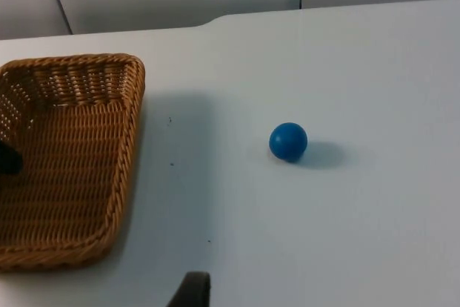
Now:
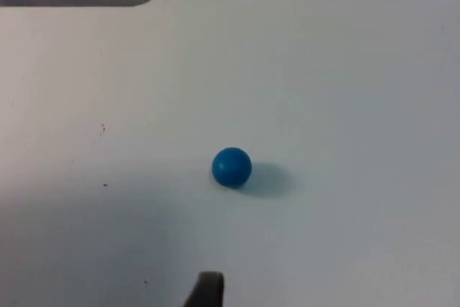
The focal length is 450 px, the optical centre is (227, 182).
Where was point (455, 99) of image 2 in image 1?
out of view
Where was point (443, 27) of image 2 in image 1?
out of view
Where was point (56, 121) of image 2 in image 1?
hidden
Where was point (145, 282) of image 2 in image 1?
[207, 241]
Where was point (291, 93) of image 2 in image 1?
[345, 85]
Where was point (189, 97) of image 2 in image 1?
[248, 93]
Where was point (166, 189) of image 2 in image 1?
[227, 165]
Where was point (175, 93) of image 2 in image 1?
[235, 90]
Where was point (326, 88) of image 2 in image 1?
[380, 79]
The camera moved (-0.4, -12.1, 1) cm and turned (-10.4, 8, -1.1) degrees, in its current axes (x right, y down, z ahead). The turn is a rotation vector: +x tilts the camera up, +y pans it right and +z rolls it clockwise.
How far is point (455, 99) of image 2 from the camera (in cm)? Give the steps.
Same point in image 1: out of view, so can't triangulate
Estimated depth ≈ 57.2 cm
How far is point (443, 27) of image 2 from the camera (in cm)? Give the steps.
Same point in image 1: out of view, so can't triangulate
Estimated depth ≈ 64.0 cm
